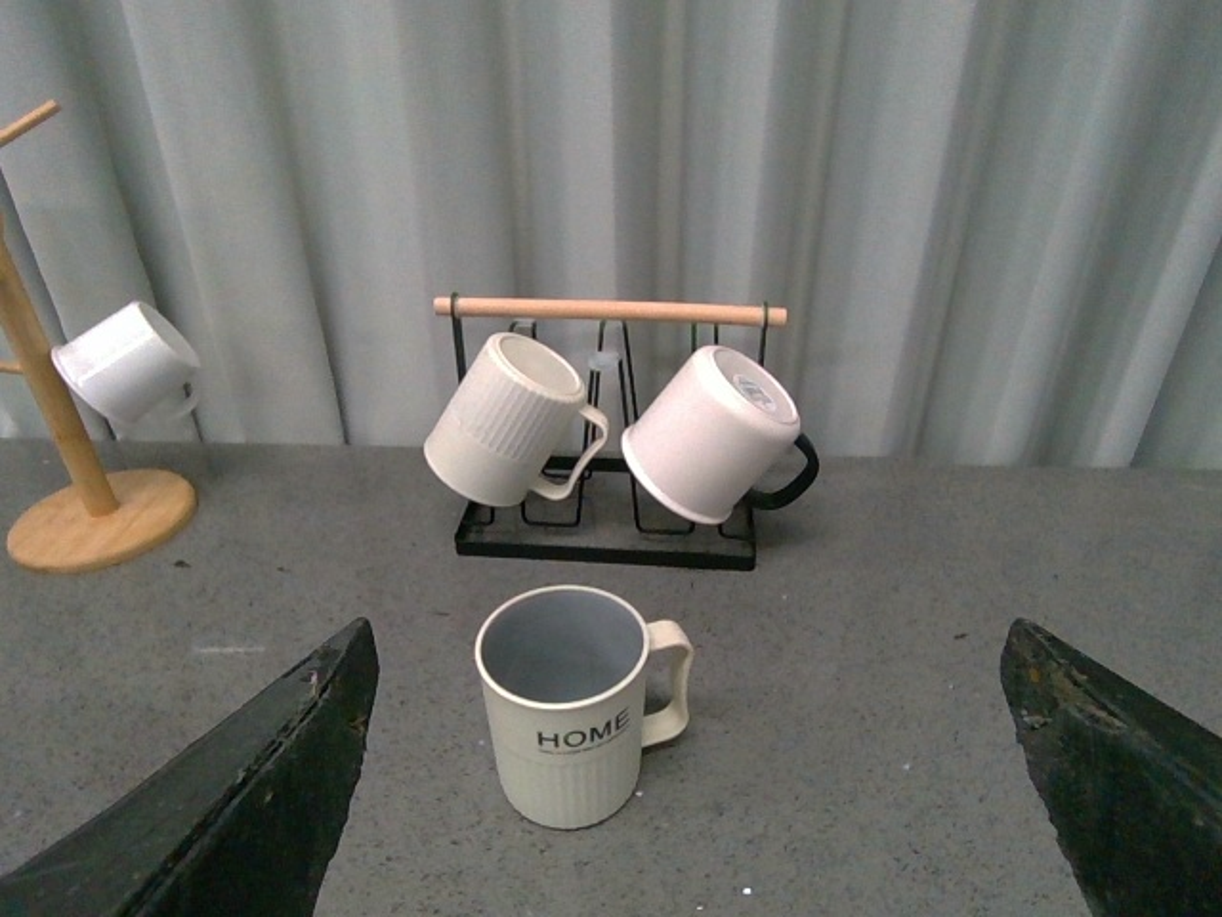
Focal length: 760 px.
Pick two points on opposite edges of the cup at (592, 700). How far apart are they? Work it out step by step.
Real span ~ 11.7 cm
Edges: (570, 585), (615, 812)
Span in pixels = sqrt((615 - 570)**2 + (812 - 585)**2) = 231 px
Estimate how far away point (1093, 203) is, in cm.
58.4
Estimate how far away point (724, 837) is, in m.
0.38
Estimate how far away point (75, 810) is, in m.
0.39
